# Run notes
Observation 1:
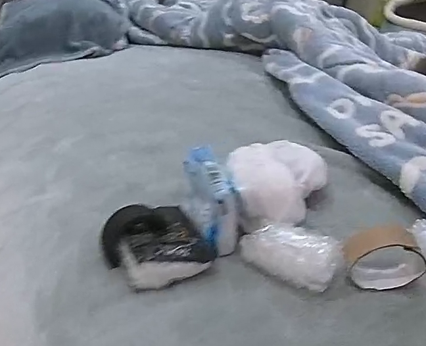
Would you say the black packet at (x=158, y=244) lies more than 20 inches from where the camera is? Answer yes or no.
No.
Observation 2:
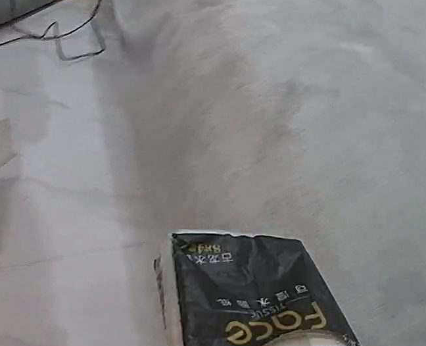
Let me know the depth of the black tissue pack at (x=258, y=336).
~4.2 inches.
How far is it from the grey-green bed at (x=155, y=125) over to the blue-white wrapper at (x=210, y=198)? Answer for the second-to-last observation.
~10.3 inches.
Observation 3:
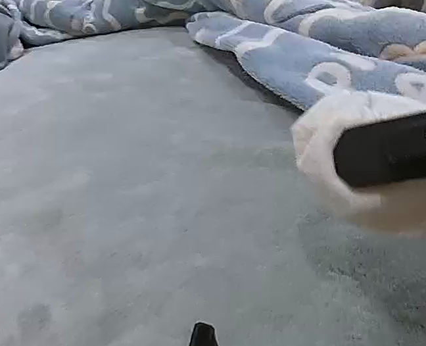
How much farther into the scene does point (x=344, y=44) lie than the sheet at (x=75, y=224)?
~5.5 inches.
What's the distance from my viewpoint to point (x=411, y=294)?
~6.7 inches.
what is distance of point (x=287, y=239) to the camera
~8.3 inches.
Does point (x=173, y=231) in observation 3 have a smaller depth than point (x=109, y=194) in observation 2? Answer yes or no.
Yes.
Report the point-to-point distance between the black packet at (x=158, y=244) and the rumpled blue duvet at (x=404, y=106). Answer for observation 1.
~14.7 inches.
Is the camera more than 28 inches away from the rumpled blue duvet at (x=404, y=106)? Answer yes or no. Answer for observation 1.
No.
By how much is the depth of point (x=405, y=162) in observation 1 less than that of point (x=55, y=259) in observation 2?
9.0 inches.
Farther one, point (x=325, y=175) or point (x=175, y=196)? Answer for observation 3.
Point (x=175, y=196).
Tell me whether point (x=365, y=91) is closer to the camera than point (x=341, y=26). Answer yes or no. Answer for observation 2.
Yes.
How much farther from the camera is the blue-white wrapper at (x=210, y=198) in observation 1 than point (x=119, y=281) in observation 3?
3.0 inches.
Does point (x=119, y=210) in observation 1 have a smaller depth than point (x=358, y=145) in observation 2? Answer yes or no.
No.
